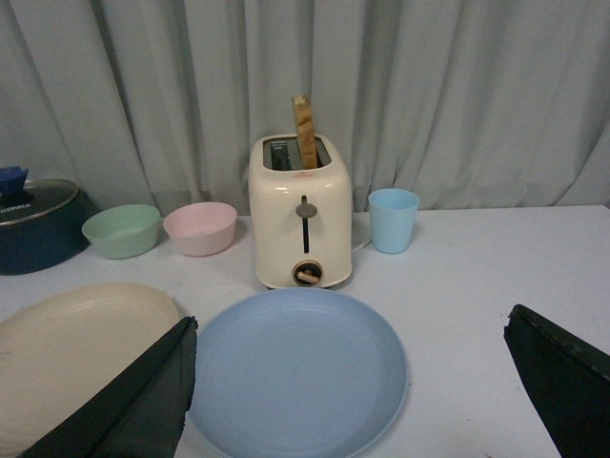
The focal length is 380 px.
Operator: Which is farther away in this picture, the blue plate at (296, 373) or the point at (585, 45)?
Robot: The point at (585, 45), it's more distant.
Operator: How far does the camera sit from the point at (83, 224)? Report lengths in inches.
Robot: The point at (83, 224) sits about 24.7 inches away.
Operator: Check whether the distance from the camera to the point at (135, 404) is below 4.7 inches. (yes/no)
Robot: yes
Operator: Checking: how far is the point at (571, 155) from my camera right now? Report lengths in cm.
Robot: Approximately 64.5 centimetres.
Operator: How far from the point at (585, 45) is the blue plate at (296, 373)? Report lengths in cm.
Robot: Looks like 61.3 centimetres.
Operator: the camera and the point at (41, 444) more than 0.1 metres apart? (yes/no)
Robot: no
